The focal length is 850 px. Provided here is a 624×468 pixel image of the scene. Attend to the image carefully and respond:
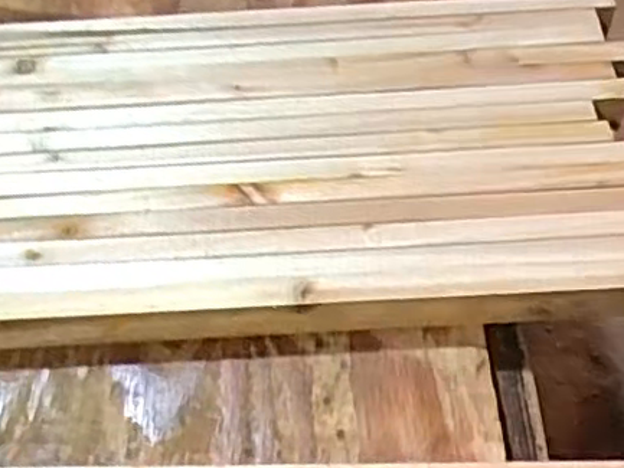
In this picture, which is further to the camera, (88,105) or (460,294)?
(88,105)

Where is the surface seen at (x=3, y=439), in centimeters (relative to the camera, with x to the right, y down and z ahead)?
(-18.7, 12.5, 52.0)

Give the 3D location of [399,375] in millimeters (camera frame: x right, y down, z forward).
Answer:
(54, 87, 526)

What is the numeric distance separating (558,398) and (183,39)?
84.2 cm

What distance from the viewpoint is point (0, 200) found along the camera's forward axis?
575 millimetres

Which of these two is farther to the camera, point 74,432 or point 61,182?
point 61,182

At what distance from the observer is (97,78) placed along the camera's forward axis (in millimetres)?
635

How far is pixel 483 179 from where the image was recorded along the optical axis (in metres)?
0.561

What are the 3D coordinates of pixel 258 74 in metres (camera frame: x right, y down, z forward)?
(-0.039, -0.118, 0.625)

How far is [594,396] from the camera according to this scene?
123.5 centimetres

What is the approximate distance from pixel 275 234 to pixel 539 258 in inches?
6.51

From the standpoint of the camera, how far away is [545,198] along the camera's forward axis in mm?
551

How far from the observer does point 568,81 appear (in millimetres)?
601

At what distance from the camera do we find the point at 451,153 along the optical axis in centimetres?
57.4

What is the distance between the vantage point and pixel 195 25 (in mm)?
662

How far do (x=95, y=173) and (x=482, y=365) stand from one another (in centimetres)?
28.7

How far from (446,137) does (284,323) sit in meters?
0.169

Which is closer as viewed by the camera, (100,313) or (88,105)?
(100,313)

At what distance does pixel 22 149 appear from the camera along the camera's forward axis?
0.601m

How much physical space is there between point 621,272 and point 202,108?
1.000 ft

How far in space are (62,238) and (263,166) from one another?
0.459 ft
